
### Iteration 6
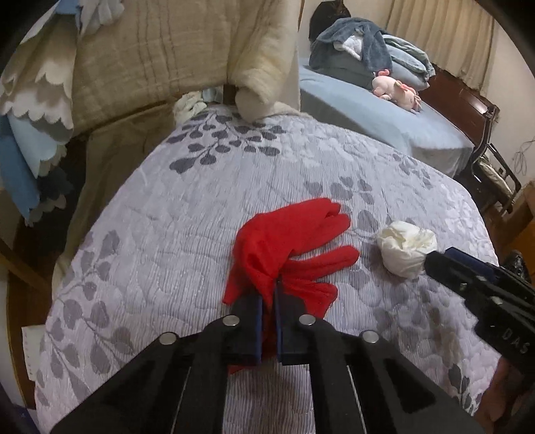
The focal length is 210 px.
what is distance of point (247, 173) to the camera 7.9 in.
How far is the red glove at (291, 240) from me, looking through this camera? 5.5 in.
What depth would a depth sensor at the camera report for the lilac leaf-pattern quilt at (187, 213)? 6.4 in.

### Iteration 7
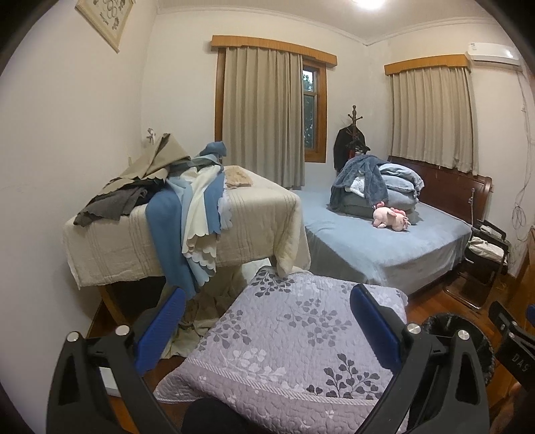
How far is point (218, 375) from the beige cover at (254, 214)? 21.7 in.
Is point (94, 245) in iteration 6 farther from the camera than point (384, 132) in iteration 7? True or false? False.
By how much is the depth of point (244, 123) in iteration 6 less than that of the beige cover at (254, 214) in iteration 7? 19.3 in.
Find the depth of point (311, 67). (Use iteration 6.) 40.7 in.
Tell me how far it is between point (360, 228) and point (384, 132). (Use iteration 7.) 94.5 in.
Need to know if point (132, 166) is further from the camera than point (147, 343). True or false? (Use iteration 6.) True.
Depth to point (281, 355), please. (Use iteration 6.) 2.5 in.
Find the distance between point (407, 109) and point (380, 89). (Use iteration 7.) 27.3 in.
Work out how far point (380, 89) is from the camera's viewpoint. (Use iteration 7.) 97.4 in.
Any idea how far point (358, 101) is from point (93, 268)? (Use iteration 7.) 148.8 in.
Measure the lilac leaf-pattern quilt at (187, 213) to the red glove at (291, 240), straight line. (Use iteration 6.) 3.5 in.
